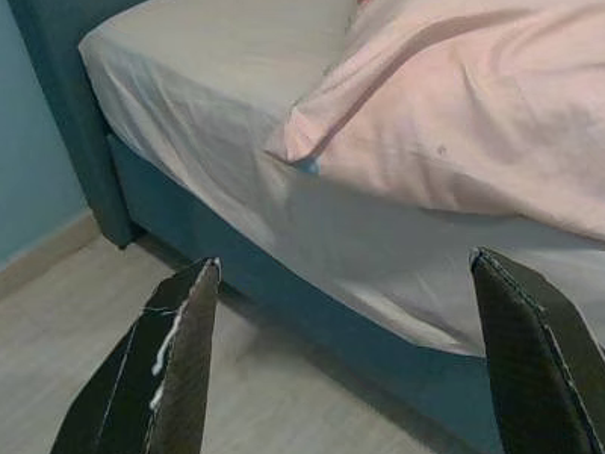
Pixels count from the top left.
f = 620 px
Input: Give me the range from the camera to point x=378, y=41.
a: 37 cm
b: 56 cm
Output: b
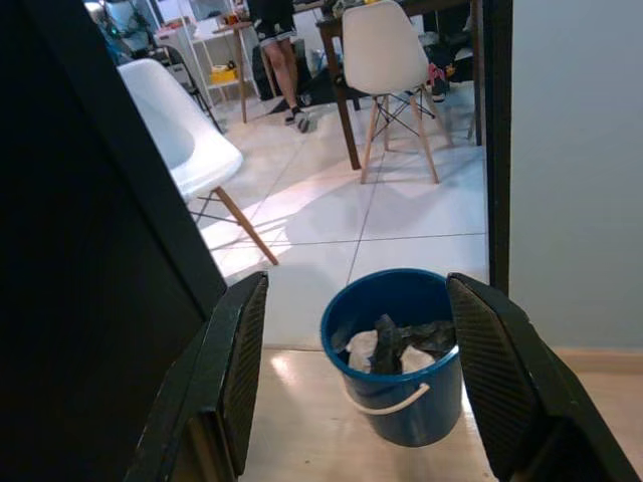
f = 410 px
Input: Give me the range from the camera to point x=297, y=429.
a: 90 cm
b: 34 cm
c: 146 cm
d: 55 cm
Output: a
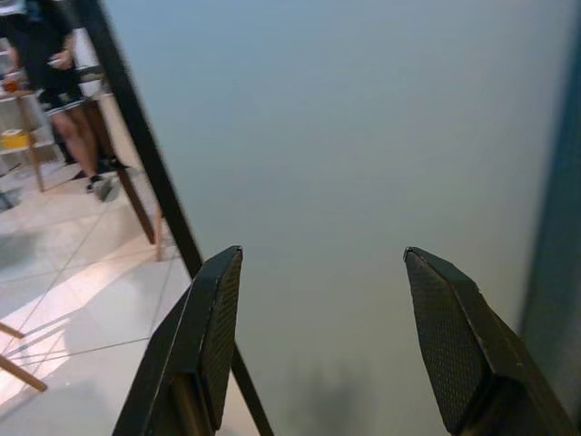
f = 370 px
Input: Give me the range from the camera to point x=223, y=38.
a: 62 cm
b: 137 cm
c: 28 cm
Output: c
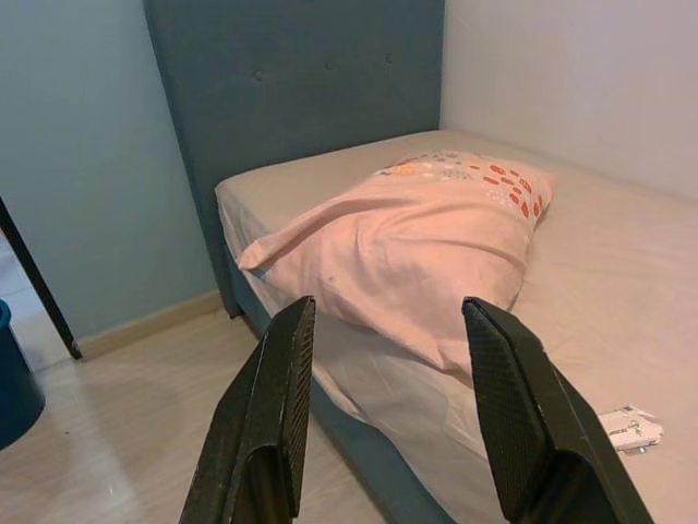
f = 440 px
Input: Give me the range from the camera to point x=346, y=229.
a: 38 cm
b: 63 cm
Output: b
